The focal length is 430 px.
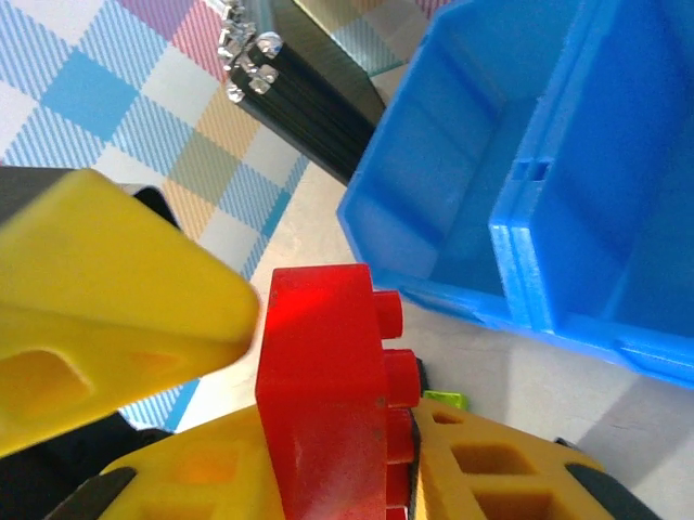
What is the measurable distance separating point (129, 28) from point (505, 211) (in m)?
0.600

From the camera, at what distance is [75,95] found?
0.551 m

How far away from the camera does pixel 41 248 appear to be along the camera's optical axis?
0.056 m

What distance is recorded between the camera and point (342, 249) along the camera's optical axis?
1.658 ft

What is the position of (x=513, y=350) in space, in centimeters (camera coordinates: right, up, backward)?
(12.1, -6.3, -29.8)

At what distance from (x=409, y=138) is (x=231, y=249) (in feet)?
1.431

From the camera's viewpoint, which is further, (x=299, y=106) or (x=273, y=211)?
(x=273, y=211)

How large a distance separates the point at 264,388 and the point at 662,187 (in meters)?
0.311

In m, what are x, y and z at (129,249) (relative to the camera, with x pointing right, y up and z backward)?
(-0.032, 0.002, -0.064)

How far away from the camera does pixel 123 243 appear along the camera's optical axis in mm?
64

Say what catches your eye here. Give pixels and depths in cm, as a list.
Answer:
- red brick (325, 379): 6.3 cm

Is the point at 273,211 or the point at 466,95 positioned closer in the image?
the point at 466,95

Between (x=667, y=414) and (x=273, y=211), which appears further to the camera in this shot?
(x=273, y=211)

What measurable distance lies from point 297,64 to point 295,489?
13.02 inches

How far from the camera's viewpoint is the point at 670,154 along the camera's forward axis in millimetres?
279

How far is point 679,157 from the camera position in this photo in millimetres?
275

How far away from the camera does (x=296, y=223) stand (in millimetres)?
619

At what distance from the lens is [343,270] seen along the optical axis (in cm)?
8.9
